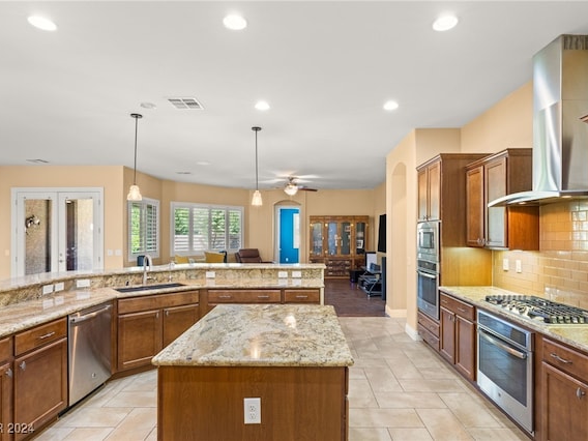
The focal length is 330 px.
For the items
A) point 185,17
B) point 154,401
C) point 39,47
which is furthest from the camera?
point 154,401

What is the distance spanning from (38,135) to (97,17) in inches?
141

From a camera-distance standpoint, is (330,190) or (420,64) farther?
(330,190)

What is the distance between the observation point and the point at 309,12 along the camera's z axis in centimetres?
213

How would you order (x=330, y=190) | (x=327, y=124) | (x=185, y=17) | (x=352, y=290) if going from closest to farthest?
(x=185, y=17)
(x=327, y=124)
(x=352, y=290)
(x=330, y=190)

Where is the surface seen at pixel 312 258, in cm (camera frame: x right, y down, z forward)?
(57, 117, 1035)

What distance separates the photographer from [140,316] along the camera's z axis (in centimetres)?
358

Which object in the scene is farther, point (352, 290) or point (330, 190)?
point (330, 190)

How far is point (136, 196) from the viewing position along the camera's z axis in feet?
13.5

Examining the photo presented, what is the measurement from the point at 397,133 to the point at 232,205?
662 cm

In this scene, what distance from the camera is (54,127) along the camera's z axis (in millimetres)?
4573

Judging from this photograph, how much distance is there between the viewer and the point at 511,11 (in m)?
2.09

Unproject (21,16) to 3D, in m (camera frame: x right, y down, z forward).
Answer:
(-1.76, -1.32, 2.23)

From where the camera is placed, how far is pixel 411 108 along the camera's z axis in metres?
3.77

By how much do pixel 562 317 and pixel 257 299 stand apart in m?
2.86

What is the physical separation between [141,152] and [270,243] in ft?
18.1

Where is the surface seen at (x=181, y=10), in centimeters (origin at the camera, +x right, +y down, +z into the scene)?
(-71, -132, 213)

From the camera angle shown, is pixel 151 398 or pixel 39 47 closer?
pixel 39 47

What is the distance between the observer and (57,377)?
2747 mm

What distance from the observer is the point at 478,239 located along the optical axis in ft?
11.2

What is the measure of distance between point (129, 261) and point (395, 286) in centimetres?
553

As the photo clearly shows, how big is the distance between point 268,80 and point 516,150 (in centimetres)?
234

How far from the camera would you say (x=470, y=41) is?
243 centimetres
